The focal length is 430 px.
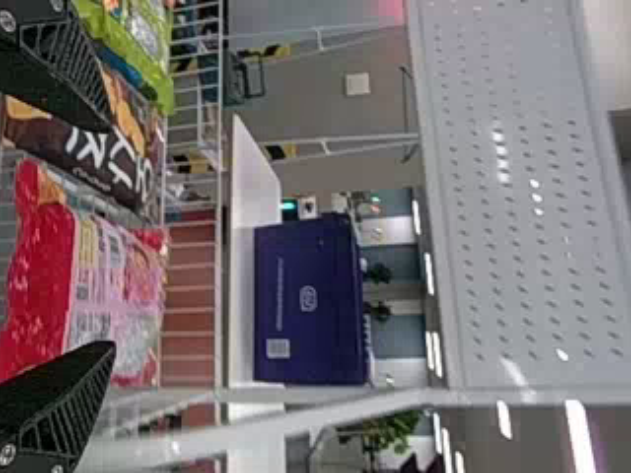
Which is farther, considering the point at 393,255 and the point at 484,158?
the point at 393,255

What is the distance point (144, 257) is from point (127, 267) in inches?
1.80

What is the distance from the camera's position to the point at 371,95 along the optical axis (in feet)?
7.692

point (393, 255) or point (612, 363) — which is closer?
point (612, 363)

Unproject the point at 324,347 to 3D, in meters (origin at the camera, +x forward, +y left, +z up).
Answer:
(1.256, -0.023, -0.325)

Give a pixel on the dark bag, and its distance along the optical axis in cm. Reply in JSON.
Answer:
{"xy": [101, 146], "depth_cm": 38.8}

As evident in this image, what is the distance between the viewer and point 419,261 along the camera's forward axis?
8379 millimetres

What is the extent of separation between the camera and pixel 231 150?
4.363ft

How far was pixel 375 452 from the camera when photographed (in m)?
7.510

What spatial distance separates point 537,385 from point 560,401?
0.077 feet

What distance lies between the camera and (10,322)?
27.3 cm

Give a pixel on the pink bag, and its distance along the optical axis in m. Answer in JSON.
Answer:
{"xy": [81, 284], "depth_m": 0.305}

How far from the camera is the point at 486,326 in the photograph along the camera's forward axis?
44.8 centimetres

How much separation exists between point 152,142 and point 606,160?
49.8cm

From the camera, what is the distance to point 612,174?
46.4 centimetres

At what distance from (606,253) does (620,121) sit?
220.8cm

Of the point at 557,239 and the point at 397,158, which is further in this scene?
the point at 397,158

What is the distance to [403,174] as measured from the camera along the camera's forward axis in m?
2.891

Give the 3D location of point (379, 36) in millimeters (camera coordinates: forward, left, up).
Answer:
(2400, -351, 1114)
